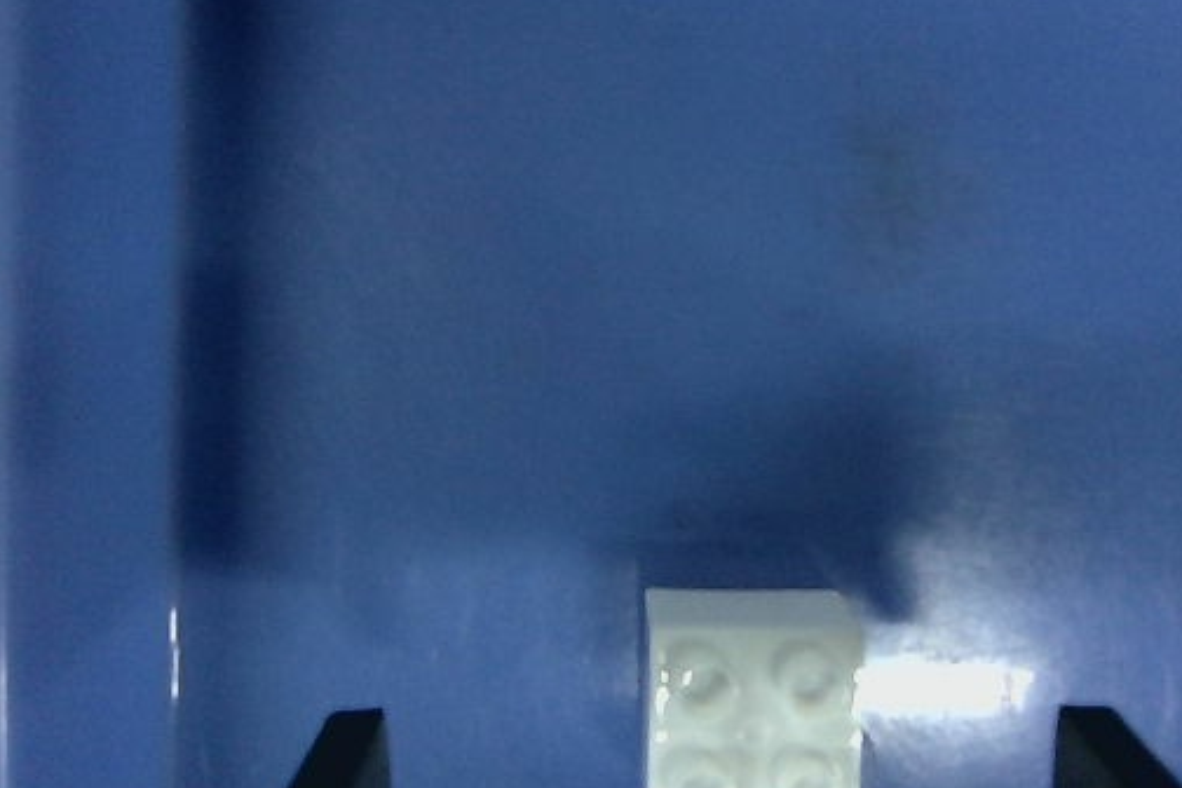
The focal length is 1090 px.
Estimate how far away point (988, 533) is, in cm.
18.0
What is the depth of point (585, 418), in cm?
17.5
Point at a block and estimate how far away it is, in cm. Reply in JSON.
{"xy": [753, 725], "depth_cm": 16.0}
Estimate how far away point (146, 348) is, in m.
0.16
